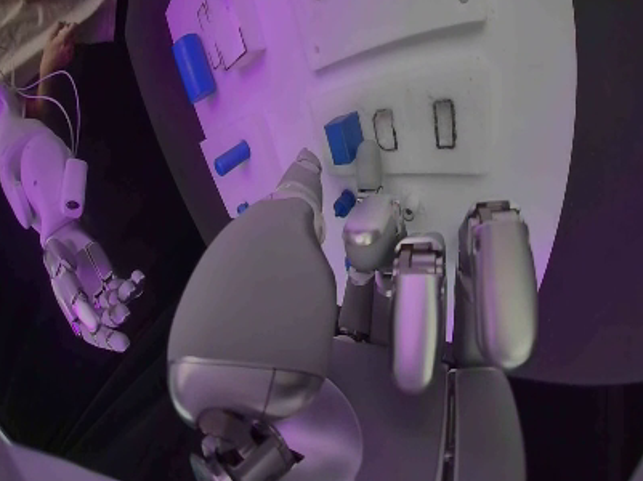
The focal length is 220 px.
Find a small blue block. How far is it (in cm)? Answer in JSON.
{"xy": [342, 138], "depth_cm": 12.8}
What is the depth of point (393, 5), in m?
0.10
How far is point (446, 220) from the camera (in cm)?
14.3
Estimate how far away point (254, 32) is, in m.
0.15
